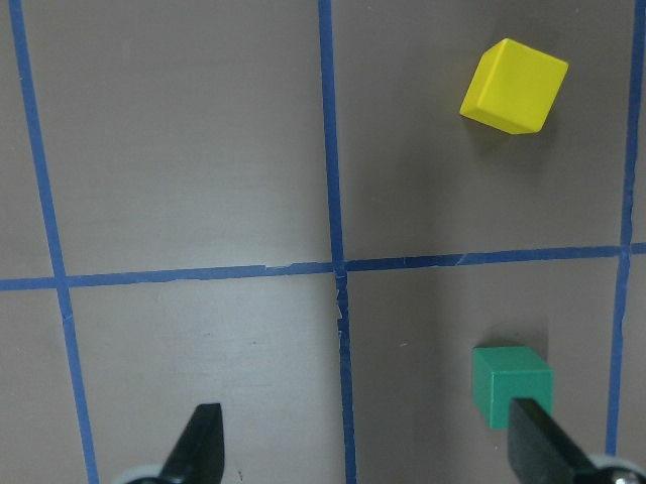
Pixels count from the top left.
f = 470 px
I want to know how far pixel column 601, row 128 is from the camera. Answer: About 374mm
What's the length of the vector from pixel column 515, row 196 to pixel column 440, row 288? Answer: About 98mm
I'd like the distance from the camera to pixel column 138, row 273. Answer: About 396mm
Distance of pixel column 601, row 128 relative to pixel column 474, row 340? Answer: About 201mm
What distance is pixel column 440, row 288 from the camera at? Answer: About 399mm
